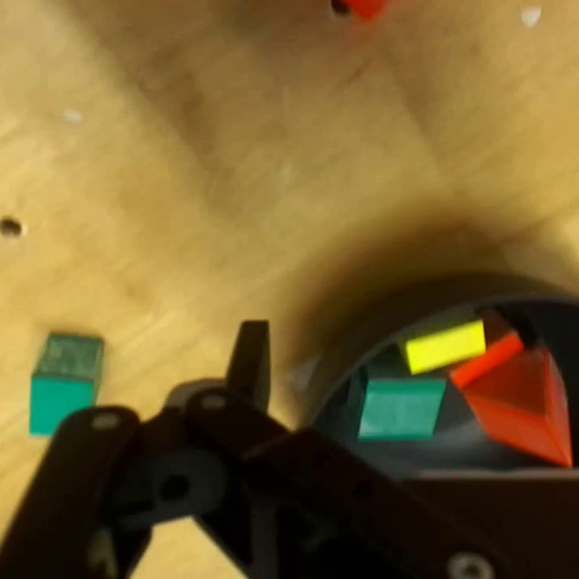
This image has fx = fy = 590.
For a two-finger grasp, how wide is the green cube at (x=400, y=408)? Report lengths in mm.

39 mm

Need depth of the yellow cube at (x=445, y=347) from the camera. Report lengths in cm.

27 cm

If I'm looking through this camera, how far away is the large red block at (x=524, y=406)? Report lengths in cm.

27 cm

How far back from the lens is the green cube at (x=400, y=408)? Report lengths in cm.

29 cm

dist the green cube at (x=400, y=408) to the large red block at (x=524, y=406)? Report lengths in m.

0.06 m

